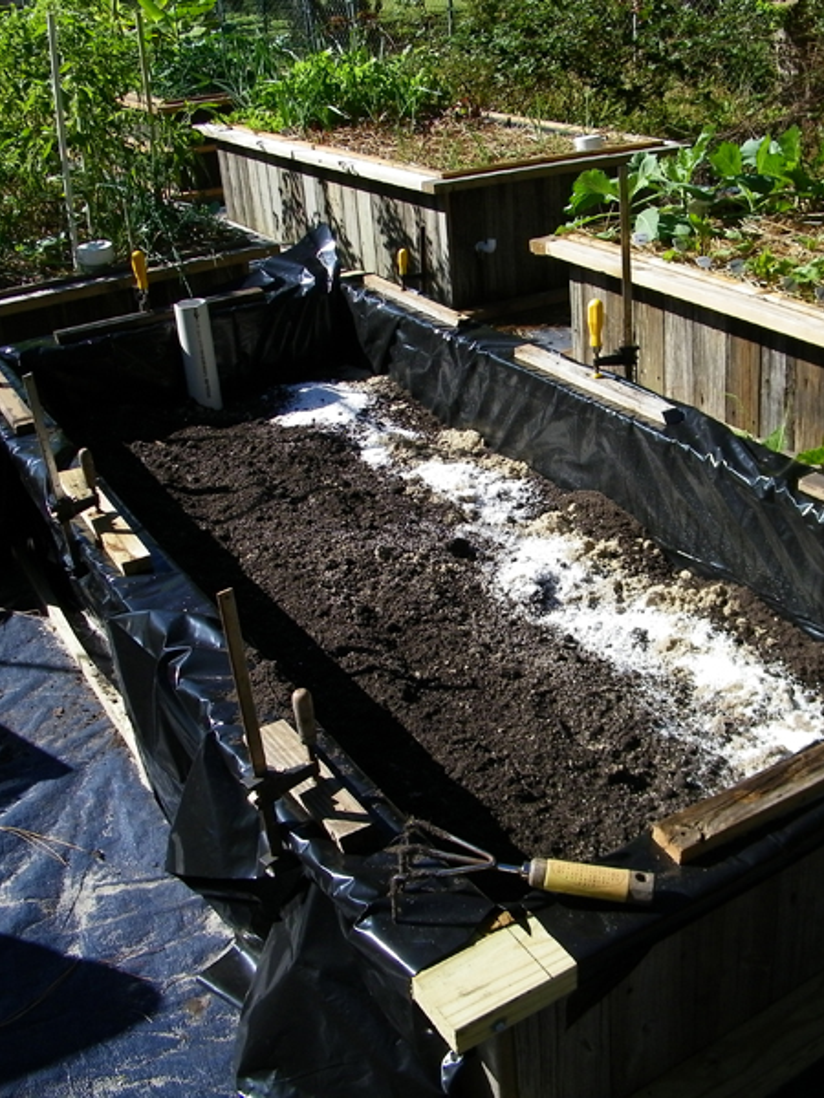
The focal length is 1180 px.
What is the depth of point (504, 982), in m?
1.341
